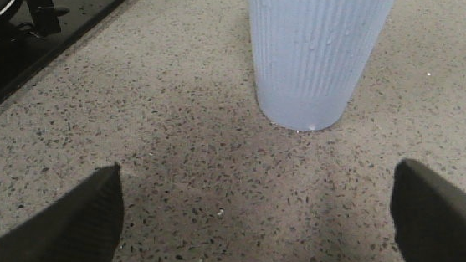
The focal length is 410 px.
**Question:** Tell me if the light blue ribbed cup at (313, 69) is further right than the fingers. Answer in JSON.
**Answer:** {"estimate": true}

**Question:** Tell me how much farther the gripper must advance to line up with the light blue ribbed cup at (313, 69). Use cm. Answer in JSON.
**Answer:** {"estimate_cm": 8.8}

